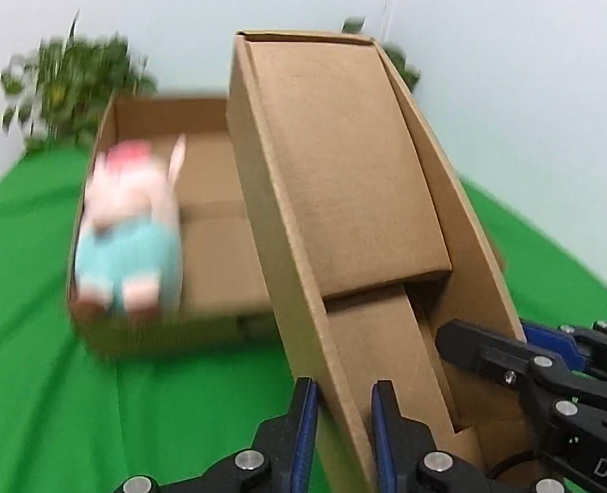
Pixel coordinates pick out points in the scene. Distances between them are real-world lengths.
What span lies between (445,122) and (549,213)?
1.594 feet

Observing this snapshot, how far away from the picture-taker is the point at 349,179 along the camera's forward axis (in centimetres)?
16.1

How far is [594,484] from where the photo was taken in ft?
0.217

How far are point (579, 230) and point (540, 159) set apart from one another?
0.636 feet

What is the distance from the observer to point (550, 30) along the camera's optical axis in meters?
0.598

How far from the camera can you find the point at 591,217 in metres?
0.575

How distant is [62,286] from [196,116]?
10.98 inches

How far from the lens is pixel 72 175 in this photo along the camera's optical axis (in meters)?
0.555

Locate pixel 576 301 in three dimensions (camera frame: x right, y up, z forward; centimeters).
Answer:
(44.5, -8.1, 47.6)

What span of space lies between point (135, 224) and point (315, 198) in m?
0.157

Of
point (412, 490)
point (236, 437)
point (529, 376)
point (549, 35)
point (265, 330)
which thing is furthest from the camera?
point (549, 35)

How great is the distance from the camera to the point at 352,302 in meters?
0.158

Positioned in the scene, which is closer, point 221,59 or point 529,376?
point 529,376

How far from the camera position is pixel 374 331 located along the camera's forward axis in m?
0.155

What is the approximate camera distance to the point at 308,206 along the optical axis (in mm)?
152

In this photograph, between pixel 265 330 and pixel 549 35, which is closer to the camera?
pixel 265 330

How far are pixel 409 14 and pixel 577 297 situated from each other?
116.6 cm

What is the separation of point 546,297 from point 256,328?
45.4 cm

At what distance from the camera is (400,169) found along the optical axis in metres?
0.168

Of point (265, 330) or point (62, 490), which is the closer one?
point (62, 490)

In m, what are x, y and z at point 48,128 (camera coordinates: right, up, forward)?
(-0.604, 0.293, 0.682)

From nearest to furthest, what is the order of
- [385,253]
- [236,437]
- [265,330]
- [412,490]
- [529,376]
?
[412,490]
[529,376]
[385,253]
[236,437]
[265,330]

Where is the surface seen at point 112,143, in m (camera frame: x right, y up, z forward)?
(-0.242, 0.134, 0.408)
